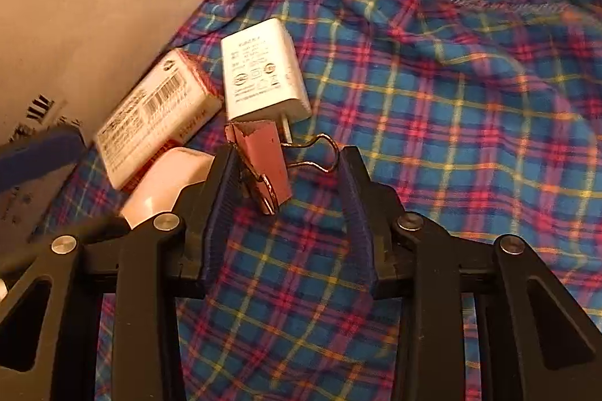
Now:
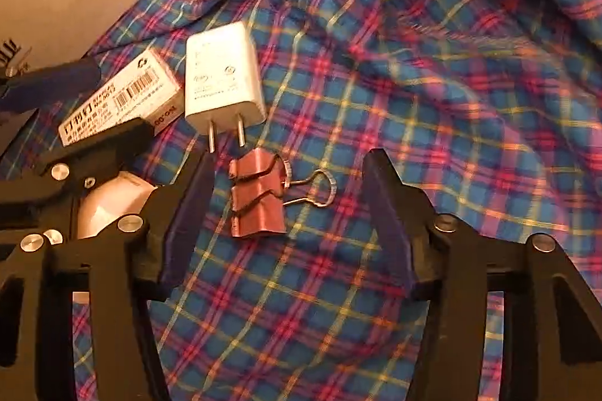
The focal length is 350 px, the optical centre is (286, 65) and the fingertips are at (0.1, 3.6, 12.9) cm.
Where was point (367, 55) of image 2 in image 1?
[409, 37]
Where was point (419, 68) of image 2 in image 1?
[463, 44]
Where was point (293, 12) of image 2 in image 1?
out of view
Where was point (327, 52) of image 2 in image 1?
[367, 38]
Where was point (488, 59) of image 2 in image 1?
[531, 27]
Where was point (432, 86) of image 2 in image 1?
[478, 62]
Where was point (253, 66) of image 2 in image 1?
[292, 61]
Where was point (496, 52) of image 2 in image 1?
[540, 19]
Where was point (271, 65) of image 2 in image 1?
[310, 57]
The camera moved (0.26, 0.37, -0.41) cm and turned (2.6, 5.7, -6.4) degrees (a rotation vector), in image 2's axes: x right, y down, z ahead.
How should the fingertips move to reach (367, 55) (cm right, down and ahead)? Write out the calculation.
In image 1: (409, 37)
Lens distortion: small
Corrected for the turn = (409, 37) rotated by (-2.6, -5.7, 6.4) degrees = (372, 65)
Disparity in y = 65 - 55 = 10 px
Pixels from centre = 65 - 65 = 0 px
Depth = (focal length * move down - pixels from centre * move ahead) / disparity = (350 * 0.37 - 0 * (-0.41)) / 10 = (129.5 - 0) / 10 = 129.5 / 10 = 12.9 cm
Right of the camera = (x - centre x) * depth / focal length = (367 - 286) * 12.9 / 350 = 3.0 cm
Down from the camera = (y - centre y) * depth / focal length = (55 - 65) * 12.9 / 350 = -0.4 cm
Offset = (right, down, depth) - fingertips = (3.0, -0.4, 12.9) - (0.1, 3.6, 12.9) = (2.9, -4.0, 0.0) cm
Would the fingertips close on that exact spot? no
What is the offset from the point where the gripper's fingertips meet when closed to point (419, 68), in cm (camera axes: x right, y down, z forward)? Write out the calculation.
In image 1: (463, 44)
Lens distortion: significant, but it mostly cancels in the depth
Corrected for the turn = (463, 44) rotated by (-2.6, -5.7, 6.4) degrees = (422, 78)
Disparity in y = 78 - 68 = 10 px
Pixels from centre = 78 - 65 = 13 px
Depth = (focal length * move down - pixels from centre * move ahead) / disparity = (350 * 0.37 - 13 * (-0.41)) / 10 = (129.5 - (-5.33)) / 10 = 134.83 / 10 = 13.5 cm
Right of the camera ≈ 5.4 cm
Down from the camera ≈ 0.1 cm
Offset = (right, down, depth) - fingertips = (5.4, 0.1, 13.5) - (0.1, 3.6, 12.9) = (5.3, -3.5, 0.6) cm
Would the fingertips close on that exact spot? no
